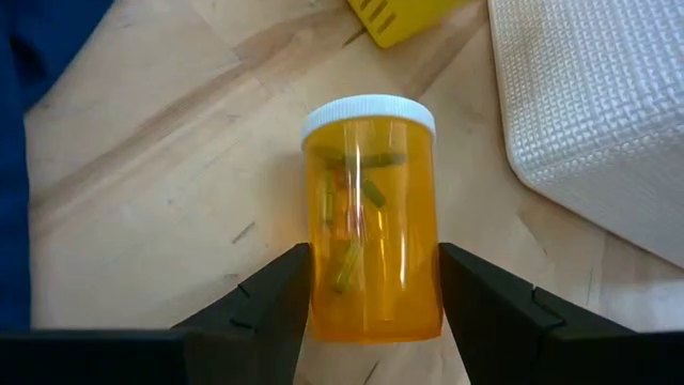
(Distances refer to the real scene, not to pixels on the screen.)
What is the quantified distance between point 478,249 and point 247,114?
0.409ft

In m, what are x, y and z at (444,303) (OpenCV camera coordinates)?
(0.029, 0.031, 0.100)

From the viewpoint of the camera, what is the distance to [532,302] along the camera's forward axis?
6.8cm

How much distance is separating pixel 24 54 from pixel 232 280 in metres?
0.078

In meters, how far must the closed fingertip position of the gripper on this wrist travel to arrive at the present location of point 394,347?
0.042

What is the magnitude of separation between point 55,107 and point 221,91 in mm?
47

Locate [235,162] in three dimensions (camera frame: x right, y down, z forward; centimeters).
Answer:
(-3.6, -1.1, 11.5)

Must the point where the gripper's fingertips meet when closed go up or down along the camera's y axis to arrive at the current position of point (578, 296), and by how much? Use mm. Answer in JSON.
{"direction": "down", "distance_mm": 43}

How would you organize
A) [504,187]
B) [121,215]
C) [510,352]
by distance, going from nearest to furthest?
[510,352], [121,215], [504,187]

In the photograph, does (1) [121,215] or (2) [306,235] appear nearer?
(1) [121,215]

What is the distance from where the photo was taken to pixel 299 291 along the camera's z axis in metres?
0.086

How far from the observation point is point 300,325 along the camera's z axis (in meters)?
0.089

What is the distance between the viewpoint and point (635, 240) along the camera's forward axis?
27.1 centimetres

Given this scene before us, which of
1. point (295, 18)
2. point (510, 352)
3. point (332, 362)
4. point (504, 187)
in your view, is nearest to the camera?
point (510, 352)

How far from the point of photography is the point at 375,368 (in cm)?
12.1

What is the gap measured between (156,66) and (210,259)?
6.4cm

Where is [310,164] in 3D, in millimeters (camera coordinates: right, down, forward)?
(-11, -10, 108)

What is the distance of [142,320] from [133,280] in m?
0.010

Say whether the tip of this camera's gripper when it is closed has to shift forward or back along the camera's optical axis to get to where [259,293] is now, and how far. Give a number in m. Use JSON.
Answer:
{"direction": "back", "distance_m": 0.038}

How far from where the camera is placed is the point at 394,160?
98mm

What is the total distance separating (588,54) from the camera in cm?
17.5

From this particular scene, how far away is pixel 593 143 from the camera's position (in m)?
0.168

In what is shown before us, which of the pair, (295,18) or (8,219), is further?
(295,18)

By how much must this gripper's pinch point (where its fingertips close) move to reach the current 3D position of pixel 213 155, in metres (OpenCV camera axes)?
(-0.053, -0.032, 0.002)

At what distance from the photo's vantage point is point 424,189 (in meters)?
0.103

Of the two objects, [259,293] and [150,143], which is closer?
[259,293]

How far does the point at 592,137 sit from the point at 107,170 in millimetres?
201
